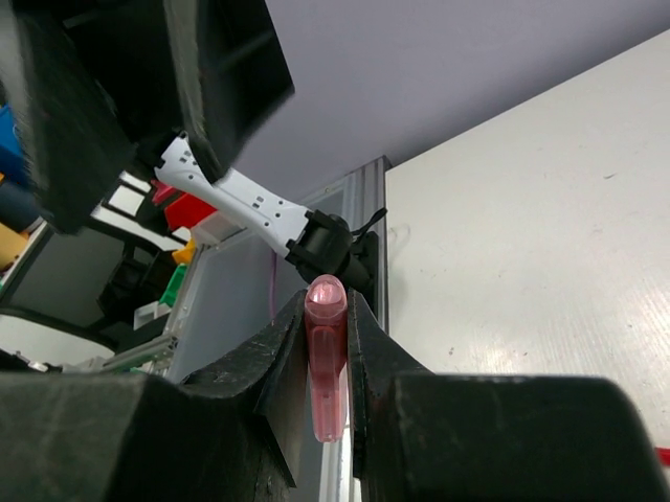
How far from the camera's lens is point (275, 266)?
813 mm

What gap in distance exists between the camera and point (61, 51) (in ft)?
0.468

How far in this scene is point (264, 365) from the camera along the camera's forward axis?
0.265 ft

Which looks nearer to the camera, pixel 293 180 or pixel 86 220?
pixel 86 220

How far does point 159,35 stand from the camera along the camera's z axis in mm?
161

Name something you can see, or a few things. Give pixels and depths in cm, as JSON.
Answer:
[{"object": "pink pen", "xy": [328, 361], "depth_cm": 13.0}]

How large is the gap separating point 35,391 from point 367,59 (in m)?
0.711

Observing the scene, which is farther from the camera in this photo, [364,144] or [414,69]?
[364,144]

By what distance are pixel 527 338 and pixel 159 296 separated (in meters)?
1.205

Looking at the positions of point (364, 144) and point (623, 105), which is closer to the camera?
point (623, 105)

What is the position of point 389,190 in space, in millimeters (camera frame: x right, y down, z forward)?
(84, -104, 739)

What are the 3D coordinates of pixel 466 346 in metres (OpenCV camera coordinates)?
(0.143, 0.113, 0.477)

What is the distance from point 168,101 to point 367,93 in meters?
0.584

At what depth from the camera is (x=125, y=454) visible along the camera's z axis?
3.0 centimetres

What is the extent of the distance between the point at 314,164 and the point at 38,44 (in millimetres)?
710

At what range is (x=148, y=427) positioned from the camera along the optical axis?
0.033 metres

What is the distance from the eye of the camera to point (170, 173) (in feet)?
1.623

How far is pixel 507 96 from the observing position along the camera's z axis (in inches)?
27.37
